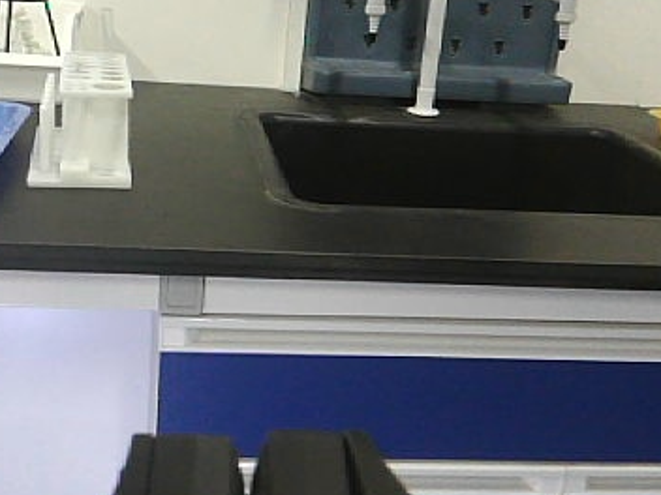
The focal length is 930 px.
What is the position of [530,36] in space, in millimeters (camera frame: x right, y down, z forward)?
(309, -329, 1483)

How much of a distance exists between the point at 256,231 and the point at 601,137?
0.711 metres

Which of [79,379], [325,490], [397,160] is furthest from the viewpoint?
[397,160]

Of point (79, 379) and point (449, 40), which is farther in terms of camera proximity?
point (449, 40)

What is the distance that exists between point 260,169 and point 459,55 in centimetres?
58.7

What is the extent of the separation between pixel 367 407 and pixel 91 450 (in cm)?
54.9

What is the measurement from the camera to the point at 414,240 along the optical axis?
2.688 ft

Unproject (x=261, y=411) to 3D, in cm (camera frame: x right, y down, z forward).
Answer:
(-6.1, 14.8, 83.0)

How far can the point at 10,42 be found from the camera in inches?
48.56

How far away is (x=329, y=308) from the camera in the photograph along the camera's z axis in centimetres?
79.4

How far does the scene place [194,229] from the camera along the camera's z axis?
0.794 m

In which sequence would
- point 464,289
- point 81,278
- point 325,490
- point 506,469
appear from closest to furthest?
point 325,490 < point 81,278 < point 464,289 < point 506,469

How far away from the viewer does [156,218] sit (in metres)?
0.812

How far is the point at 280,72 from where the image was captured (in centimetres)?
146.6

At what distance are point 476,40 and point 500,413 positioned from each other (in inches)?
30.27

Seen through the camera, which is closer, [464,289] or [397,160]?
[464,289]

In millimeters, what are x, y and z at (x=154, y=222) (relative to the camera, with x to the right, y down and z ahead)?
(-153, -22, 806)

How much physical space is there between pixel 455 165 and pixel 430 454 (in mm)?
560

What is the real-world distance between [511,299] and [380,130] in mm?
530

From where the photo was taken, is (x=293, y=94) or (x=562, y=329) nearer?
(x=562, y=329)

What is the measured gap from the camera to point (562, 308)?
833 millimetres

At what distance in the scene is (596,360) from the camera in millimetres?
868

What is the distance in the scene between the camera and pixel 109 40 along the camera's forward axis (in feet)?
4.602
